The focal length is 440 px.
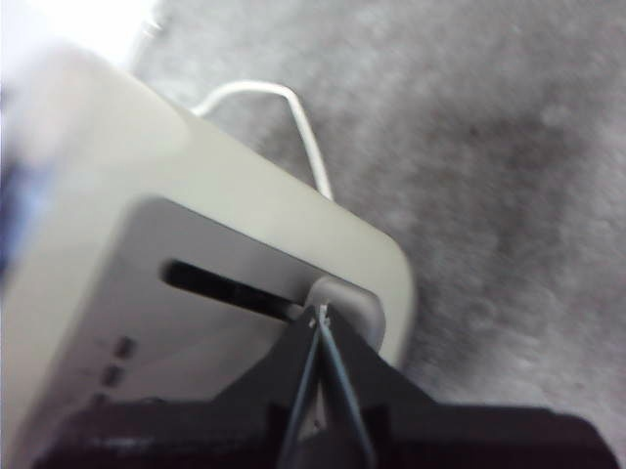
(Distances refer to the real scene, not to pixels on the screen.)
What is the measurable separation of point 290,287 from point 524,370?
9.8 centimetres

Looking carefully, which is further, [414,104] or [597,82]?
[414,104]

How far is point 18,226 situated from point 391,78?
237 millimetres

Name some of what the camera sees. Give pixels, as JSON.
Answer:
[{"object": "white cord", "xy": [294, 111]}, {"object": "grey lever", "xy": [336, 298]}]

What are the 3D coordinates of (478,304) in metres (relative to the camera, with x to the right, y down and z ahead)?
(0.069, 0.031, 0.192)

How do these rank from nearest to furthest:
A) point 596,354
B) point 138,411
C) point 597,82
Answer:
point 138,411 → point 596,354 → point 597,82

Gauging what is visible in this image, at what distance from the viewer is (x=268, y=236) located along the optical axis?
0.459 ft

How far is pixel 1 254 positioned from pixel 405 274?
0.156 meters

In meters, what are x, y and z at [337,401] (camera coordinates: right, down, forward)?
(0.004, 0.037, 0.097)

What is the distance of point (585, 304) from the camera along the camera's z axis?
16.5 centimetres

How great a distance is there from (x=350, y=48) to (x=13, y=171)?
10.72 inches

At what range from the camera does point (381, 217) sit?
0.246 m

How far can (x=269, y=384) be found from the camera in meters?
0.086

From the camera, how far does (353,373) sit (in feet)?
0.295

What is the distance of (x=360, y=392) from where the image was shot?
83 mm

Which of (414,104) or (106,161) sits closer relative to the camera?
(106,161)

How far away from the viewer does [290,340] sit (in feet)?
0.344

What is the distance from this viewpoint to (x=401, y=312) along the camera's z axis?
0.200 m
